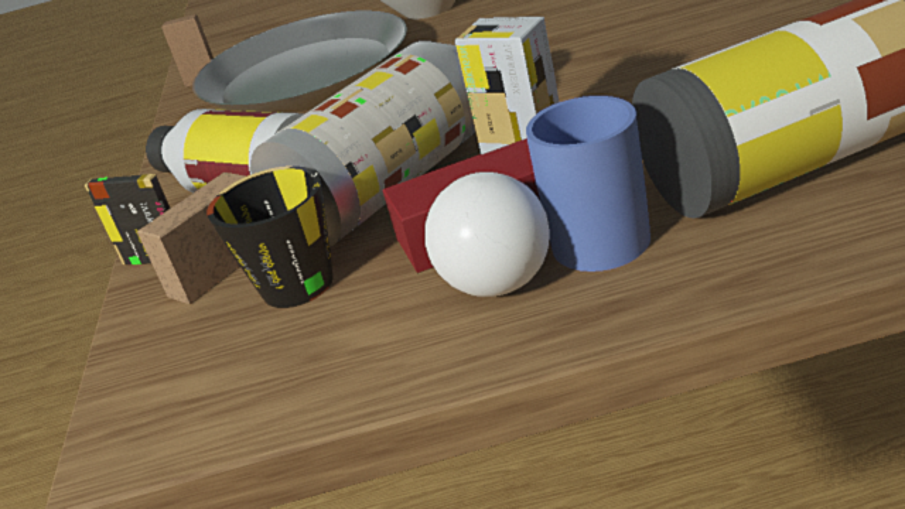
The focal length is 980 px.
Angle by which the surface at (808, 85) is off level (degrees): 53°
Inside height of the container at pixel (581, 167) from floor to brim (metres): 0.062 m
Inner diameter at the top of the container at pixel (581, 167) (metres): 0.044 m
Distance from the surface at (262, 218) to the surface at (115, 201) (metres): 0.095 m
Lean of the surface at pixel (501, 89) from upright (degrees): 0°
